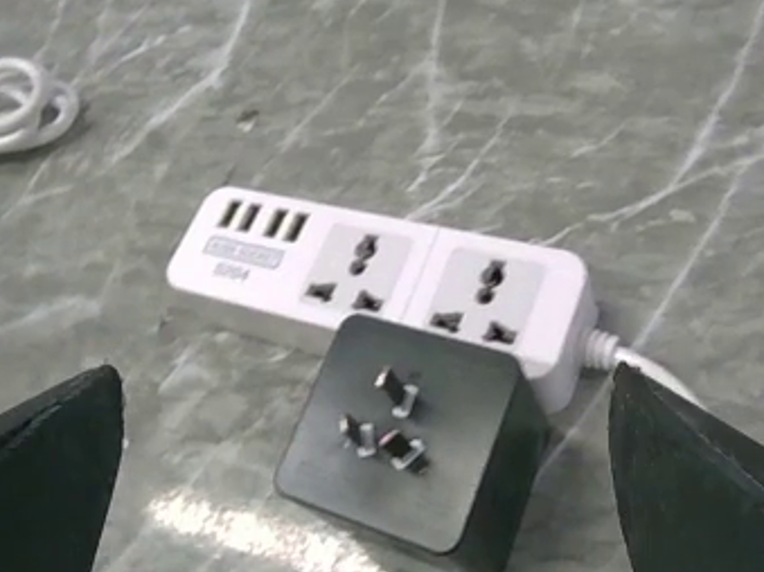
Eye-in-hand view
How wide does the hand have to open to take the black cube socket, in m? Round it. -> about 0.07 meters
Distance of the black cube socket from the lens, in m? Round it. -> about 0.25 meters
Could you check which is nearer to the camera, the white power strip at x=276, y=269 or the metal pin at x=402, y=392? -> the metal pin
